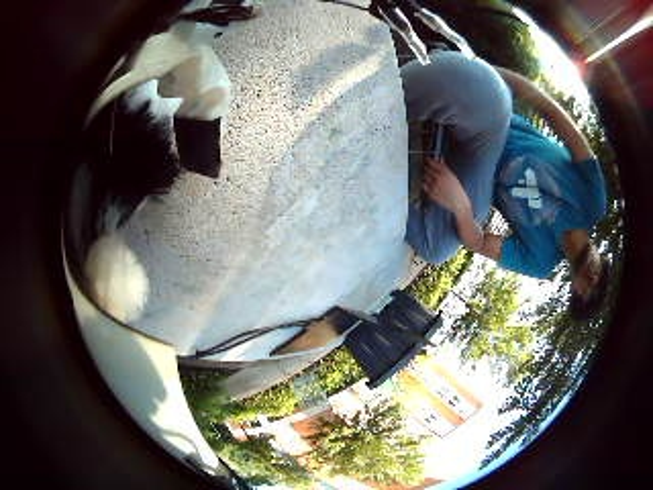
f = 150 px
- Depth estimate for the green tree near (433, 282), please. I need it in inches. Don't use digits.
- one hundred forty-eight inches
